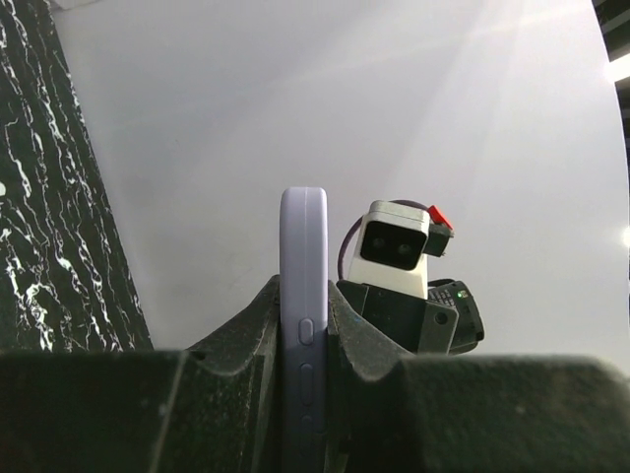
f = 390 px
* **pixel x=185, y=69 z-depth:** 0.75 meters
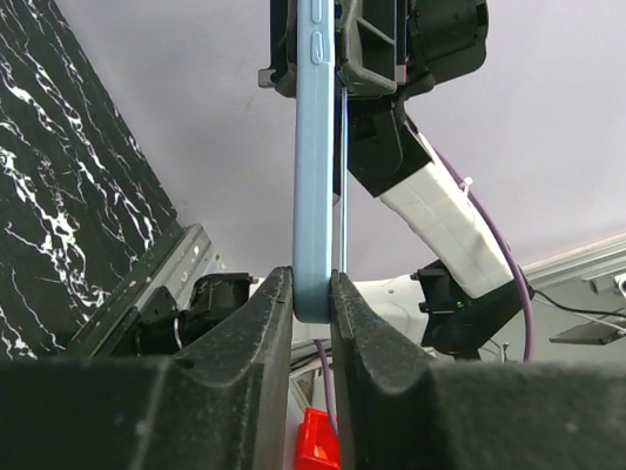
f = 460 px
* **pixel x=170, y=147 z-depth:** 0.72 meters
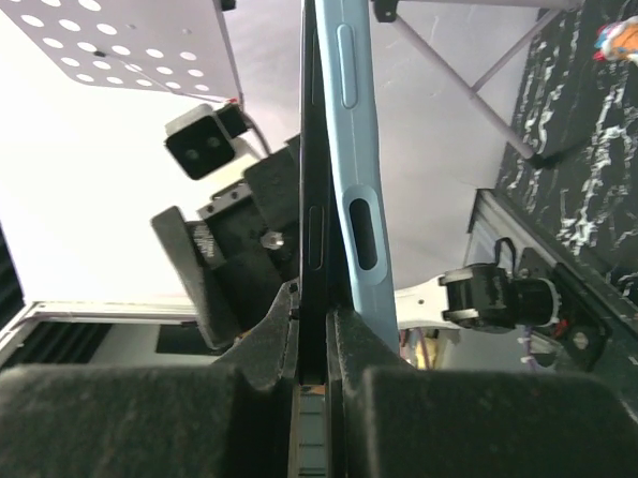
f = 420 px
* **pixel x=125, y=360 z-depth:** 3.50 meters
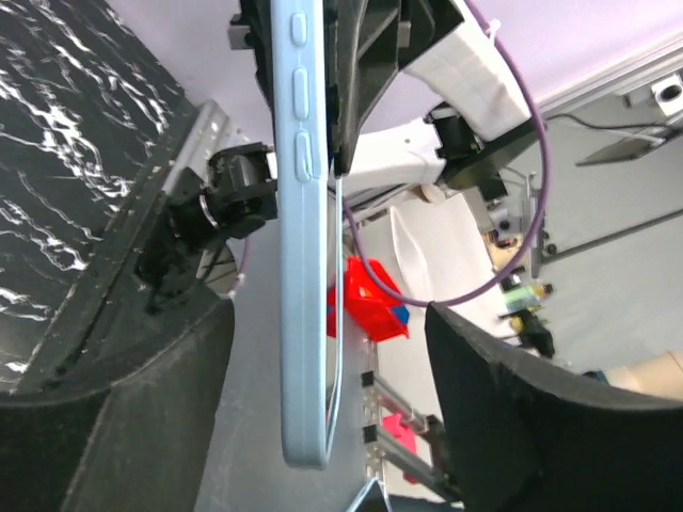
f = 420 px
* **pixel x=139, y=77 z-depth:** 0.56 meters
